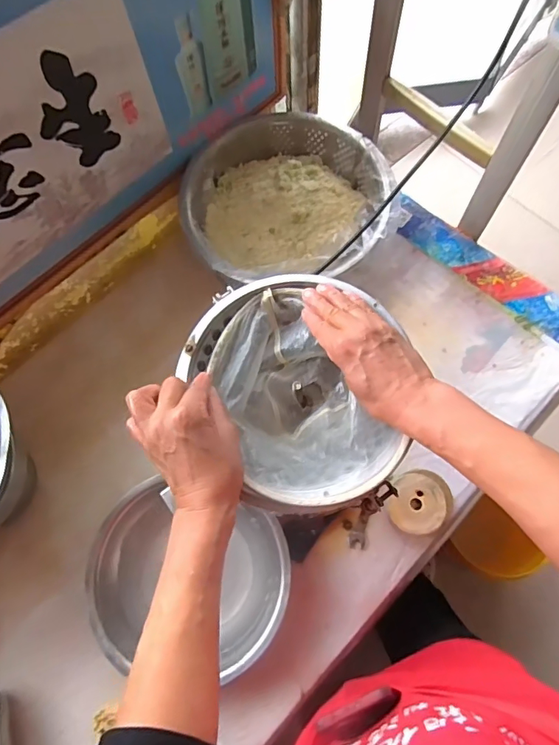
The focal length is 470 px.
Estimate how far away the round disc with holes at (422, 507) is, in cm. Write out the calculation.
Opposite edges: (384, 504), (453, 504)
Actual size: about 11.9 cm
Apparent size = 453 - 384 = 69 px
Depth = focal length * actual size / apparent size = 470 * 11.9 / 69 = 81.1 cm
